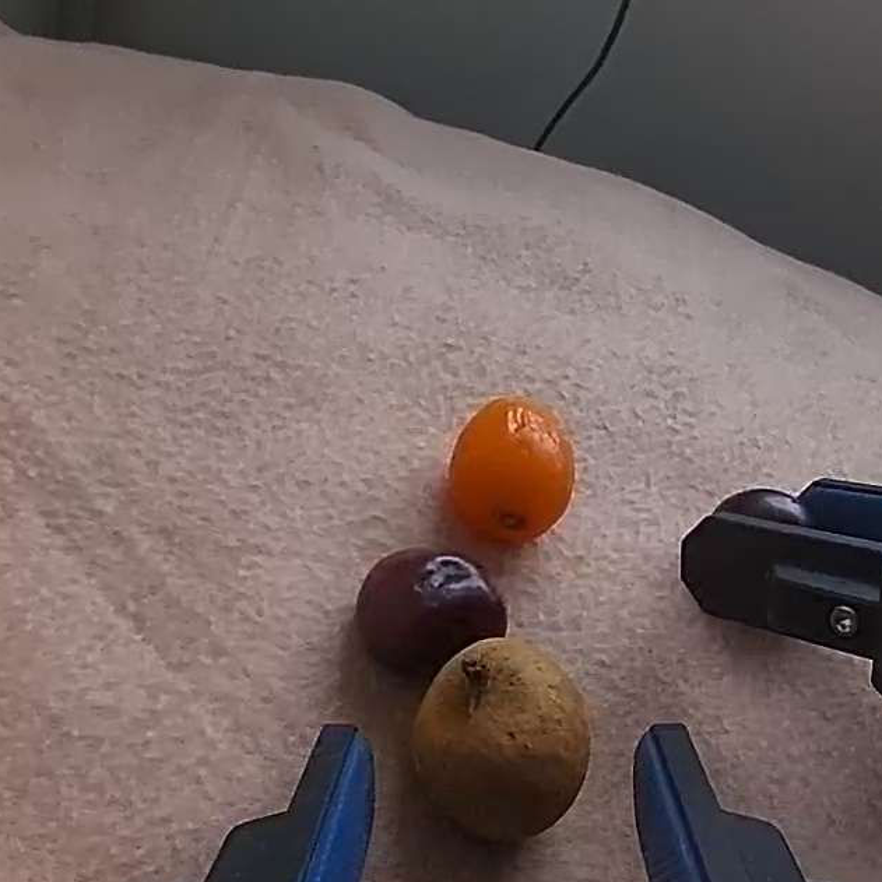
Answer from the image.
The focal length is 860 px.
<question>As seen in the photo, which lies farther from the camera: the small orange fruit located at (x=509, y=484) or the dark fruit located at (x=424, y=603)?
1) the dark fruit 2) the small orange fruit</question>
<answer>2</answer>
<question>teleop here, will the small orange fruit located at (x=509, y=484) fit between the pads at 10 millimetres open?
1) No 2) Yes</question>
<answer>1</answer>
